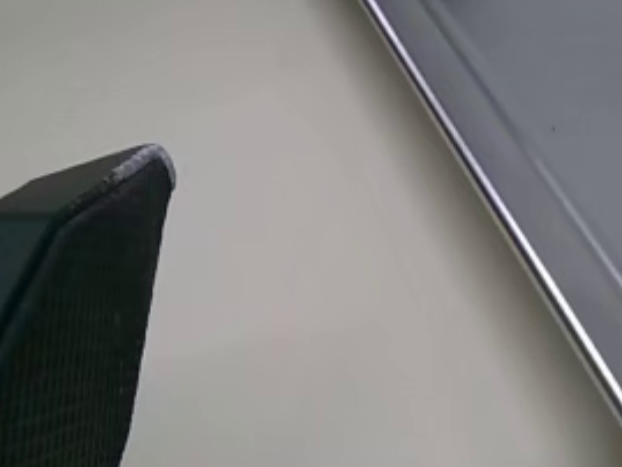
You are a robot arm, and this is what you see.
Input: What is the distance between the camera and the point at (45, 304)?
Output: 2.8 inches
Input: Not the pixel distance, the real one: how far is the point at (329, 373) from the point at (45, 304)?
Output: 3.8 inches
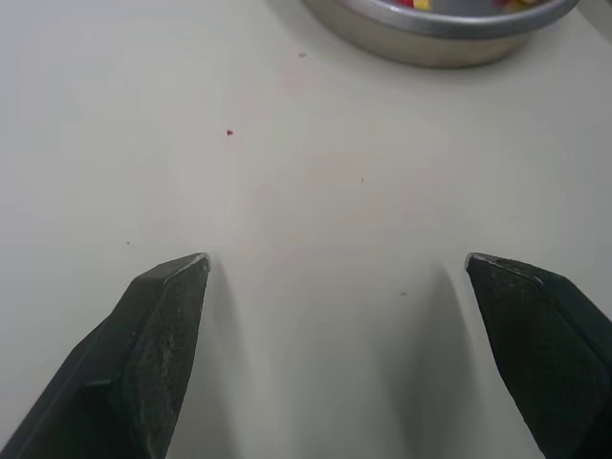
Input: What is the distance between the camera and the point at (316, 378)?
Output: 4.0 inches
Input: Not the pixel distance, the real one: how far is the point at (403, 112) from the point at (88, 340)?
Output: 4.6 inches
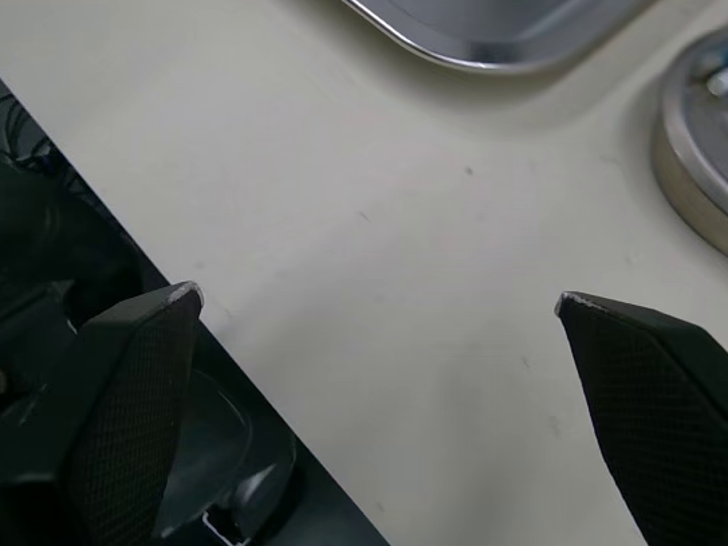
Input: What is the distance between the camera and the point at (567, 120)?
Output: 7.4 inches
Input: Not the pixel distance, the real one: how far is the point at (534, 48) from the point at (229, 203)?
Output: 4.5 inches
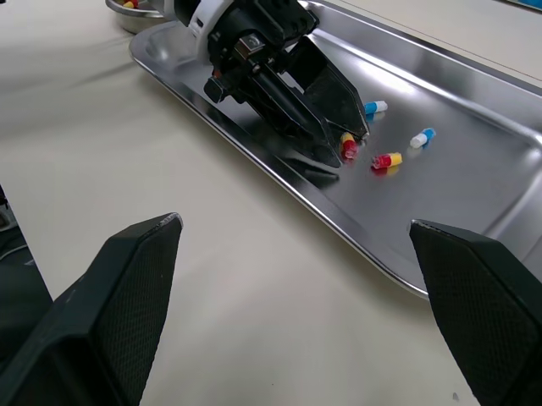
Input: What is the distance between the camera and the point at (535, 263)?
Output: 5.5 inches
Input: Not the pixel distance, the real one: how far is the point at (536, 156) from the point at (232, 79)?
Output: 8.4 inches
